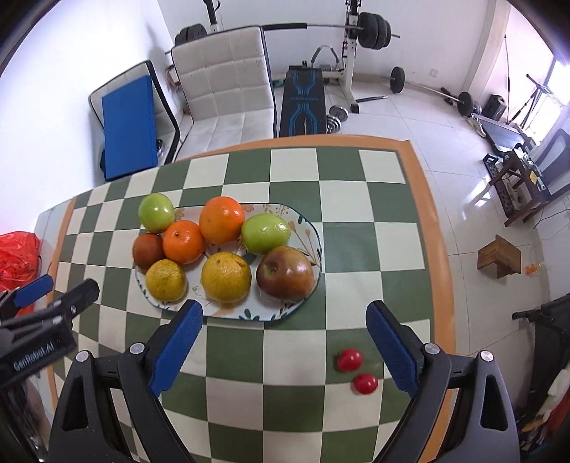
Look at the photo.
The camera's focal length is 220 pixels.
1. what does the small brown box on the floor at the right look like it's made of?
wood
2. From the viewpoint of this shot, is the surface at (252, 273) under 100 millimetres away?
No.
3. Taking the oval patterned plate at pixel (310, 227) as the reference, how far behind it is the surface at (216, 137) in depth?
The surface at (216, 137) is farther by 544 millimetres.
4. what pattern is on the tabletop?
green and white checks
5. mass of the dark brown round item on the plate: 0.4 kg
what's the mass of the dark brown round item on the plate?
0.4 kg
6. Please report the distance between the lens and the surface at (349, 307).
The camera is 269 millimetres from the surface at (349, 307).
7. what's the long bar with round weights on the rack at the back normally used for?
lifting weights
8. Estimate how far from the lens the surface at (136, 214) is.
Roughly 354 millimetres.
